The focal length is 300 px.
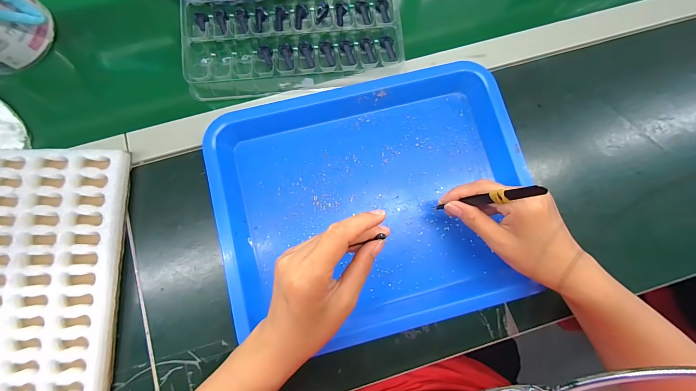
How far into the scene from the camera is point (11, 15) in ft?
1.081

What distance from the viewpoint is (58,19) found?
16.18 inches

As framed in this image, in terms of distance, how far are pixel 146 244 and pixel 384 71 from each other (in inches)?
13.15

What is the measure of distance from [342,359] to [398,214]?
164mm

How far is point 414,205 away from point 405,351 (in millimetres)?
157

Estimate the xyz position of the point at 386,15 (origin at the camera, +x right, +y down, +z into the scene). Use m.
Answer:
(0.046, -0.215, 0.361)

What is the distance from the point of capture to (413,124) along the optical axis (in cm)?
36.1

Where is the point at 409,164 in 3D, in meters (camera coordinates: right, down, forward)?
(0.072, -0.036, 0.352)

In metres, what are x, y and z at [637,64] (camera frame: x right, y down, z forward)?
(0.368, -0.167, 0.383)

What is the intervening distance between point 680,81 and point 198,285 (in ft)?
2.078

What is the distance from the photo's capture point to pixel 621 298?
265mm

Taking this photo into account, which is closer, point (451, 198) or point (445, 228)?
point (451, 198)

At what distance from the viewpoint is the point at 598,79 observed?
0.377 m

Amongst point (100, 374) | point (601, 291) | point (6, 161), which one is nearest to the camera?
point (601, 291)

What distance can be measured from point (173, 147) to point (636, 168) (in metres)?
0.559

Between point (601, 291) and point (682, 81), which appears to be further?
point (682, 81)

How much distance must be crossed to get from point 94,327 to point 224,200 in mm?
174

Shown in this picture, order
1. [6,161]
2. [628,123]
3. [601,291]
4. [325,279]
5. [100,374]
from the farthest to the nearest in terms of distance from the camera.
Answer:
[628,123] > [6,161] > [100,374] > [601,291] > [325,279]

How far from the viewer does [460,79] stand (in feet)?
1.146

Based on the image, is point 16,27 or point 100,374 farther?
point 16,27

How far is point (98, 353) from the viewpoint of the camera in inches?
11.54

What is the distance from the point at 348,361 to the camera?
0.315m

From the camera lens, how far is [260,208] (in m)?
0.340
